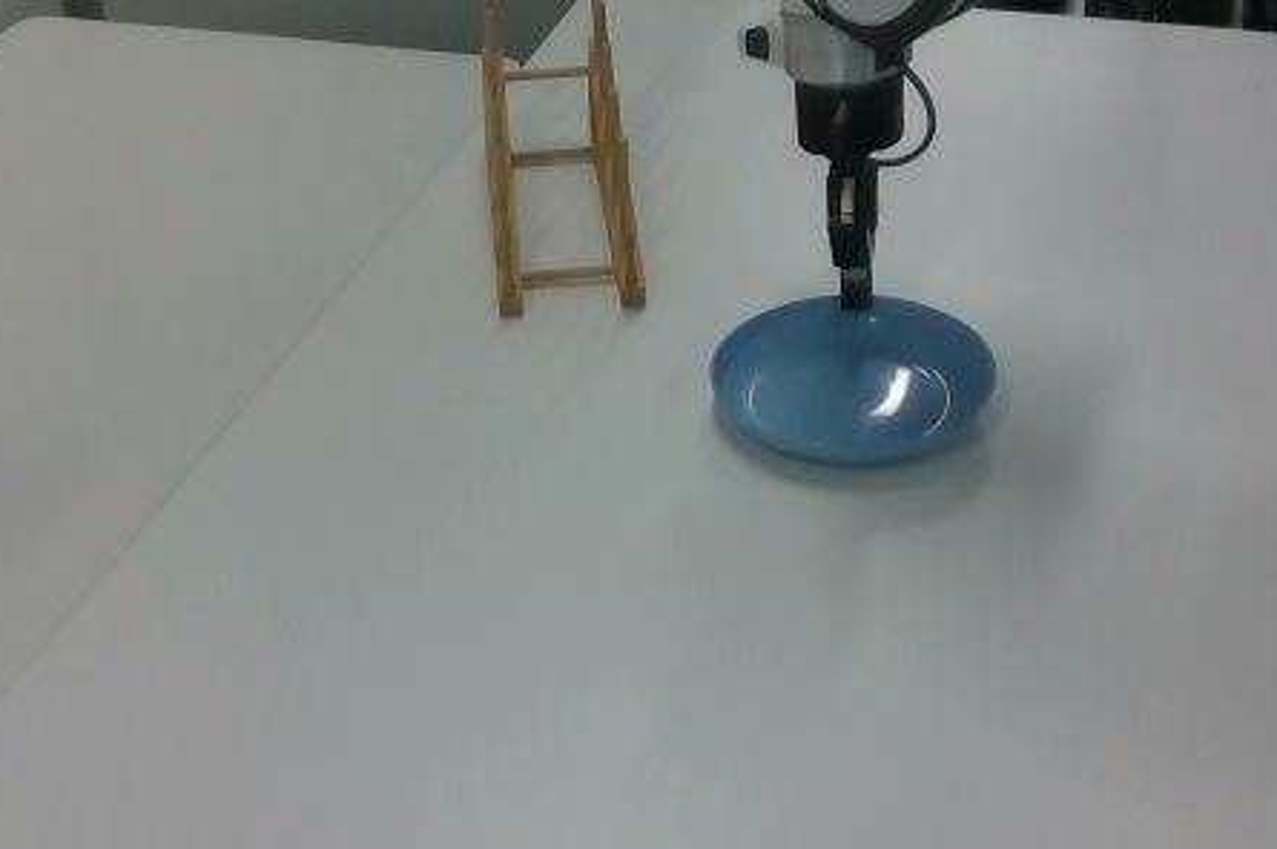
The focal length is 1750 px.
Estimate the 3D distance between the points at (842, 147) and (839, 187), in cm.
2.8
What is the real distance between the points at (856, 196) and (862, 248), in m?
0.04
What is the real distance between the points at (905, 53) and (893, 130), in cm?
5.5
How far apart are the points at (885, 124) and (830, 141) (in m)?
0.04
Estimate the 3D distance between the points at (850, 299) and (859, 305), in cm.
1.2
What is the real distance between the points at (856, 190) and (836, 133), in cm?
4.4
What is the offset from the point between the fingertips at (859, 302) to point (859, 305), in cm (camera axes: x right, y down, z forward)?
-0.2, 0.3, -0.9
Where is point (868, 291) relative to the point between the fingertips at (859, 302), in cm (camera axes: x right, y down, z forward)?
0.3, -0.7, -1.6
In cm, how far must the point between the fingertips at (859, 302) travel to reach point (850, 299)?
2.0
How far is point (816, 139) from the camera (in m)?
1.24
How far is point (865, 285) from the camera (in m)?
1.29
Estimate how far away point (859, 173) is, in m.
1.23
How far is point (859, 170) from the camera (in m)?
1.23
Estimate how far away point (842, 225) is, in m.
1.23
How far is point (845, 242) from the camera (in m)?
1.25
